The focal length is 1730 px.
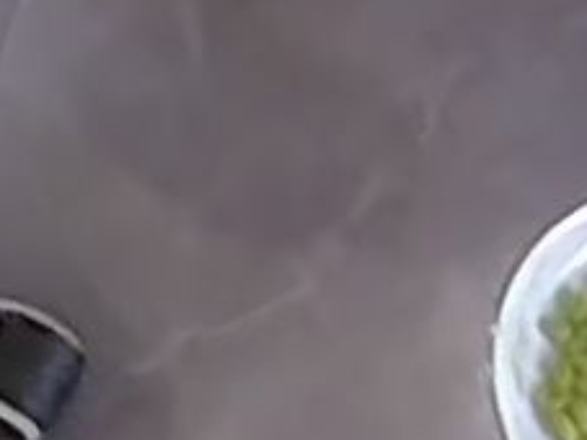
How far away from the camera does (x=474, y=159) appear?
0.808 m

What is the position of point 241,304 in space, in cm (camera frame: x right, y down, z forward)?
(-2.3, 3.8, 78.2)

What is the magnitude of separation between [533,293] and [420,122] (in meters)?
0.104

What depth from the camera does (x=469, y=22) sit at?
841mm

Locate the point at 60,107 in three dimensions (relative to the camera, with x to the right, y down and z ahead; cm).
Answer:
(-10.9, -5.3, 81.4)

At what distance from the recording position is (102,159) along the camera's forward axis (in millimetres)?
805

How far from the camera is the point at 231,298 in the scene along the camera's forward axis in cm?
78.5

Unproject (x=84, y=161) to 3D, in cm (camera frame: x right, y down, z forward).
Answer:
(-9.7, -2.7, 80.6)

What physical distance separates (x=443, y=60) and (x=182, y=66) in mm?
125

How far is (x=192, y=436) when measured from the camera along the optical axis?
0.760 meters

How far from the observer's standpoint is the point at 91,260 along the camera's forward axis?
796 mm

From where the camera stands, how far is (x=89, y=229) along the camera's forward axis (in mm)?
800

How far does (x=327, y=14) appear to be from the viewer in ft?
2.762

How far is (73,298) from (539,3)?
268 mm

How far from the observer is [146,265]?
0.794 meters
